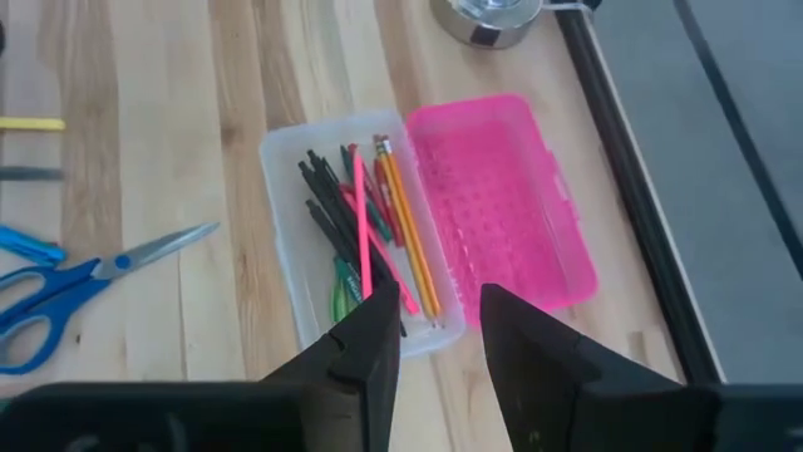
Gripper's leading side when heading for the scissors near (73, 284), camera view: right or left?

left

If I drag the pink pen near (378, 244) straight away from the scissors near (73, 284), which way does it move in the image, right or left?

right

